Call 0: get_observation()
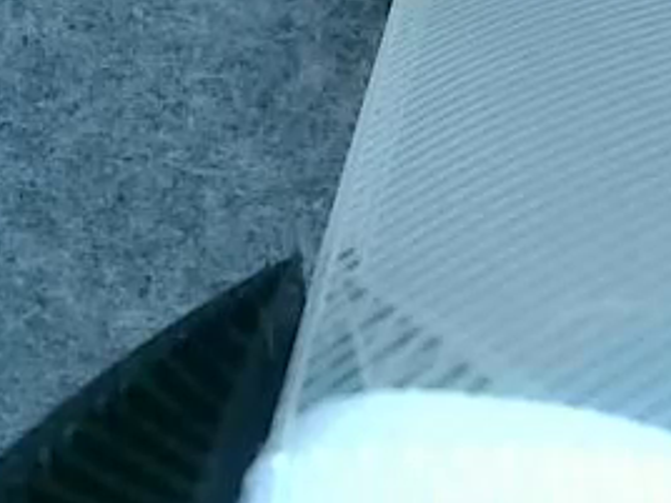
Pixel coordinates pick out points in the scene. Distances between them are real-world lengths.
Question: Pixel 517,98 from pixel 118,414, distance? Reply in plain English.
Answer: I'd say 15.4 centimeters.

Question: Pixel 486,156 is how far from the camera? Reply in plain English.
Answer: 24.5 centimeters from the camera.

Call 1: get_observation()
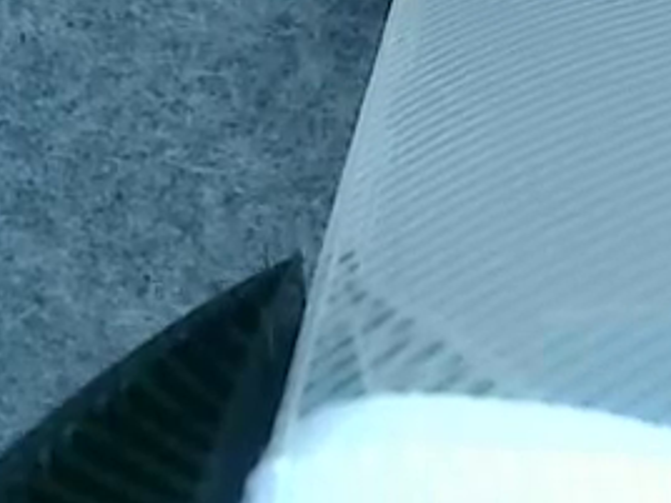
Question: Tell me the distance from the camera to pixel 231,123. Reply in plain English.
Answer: The depth is 25.9 centimeters.

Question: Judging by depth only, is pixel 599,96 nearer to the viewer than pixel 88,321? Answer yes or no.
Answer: Yes

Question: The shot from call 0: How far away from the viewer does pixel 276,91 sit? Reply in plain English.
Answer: Somewhere near 25.9 centimeters.

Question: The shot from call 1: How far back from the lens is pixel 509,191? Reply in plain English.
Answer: It's roughly 23.1 centimeters from the lens.

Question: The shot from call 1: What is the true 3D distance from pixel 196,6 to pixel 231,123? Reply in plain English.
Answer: Best guess: 2.8 centimeters.

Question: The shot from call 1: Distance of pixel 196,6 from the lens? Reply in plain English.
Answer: Close to 25.4 centimeters.

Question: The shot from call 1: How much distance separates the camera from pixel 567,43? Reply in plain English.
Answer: The camera is 23.0 centimeters from pixel 567,43.

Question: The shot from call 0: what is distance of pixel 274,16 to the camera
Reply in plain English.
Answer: Depth: 25.6 centimeters.

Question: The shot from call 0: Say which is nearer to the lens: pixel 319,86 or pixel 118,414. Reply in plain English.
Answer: Going with pixel 118,414.

